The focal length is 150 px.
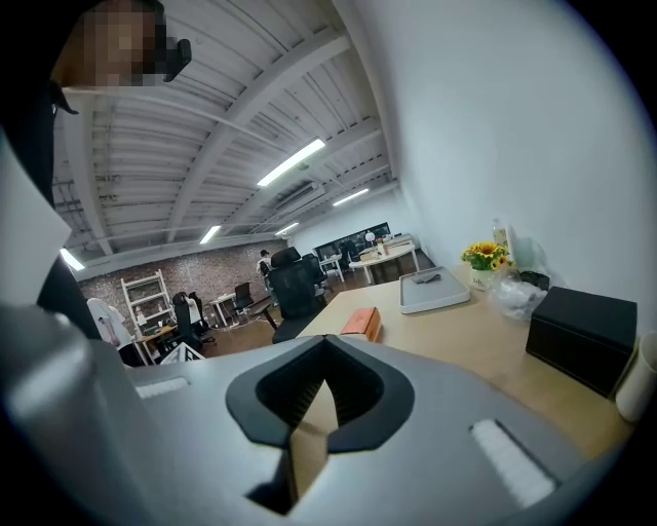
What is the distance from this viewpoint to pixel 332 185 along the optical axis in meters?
4.283

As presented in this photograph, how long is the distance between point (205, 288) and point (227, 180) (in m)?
3.342

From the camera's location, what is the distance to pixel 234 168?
2.345 metres

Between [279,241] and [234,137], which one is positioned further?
[279,241]

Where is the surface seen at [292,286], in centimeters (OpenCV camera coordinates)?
(-38.8, 27.2, 159.8)

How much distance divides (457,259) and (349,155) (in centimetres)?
320.3

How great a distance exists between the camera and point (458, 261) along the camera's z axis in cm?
133.3

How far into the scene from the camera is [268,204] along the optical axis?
13.757 feet

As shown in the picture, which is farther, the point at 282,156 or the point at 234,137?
the point at 282,156

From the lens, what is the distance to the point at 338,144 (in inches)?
94.86

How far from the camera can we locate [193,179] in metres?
1.673

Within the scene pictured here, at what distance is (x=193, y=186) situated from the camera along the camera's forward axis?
5.882ft

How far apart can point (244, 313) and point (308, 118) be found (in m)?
5.186

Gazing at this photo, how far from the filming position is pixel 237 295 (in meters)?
3.490

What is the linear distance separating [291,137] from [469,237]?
2.738 m

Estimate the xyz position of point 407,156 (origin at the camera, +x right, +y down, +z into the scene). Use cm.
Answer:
(115.2, -153.0, 189.9)

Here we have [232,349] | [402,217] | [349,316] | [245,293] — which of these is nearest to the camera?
[349,316]

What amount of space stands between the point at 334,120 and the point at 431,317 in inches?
114.23

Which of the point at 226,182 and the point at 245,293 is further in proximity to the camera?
the point at 245,293

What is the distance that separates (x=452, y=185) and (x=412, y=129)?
0.774m

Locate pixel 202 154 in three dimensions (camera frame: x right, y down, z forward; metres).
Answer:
(-1.669, -1.401, 1.475)

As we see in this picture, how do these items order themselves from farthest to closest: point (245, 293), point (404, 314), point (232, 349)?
point (245, 293) → point (232, 349) → point (404, 314)

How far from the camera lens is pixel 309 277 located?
161.1 cm
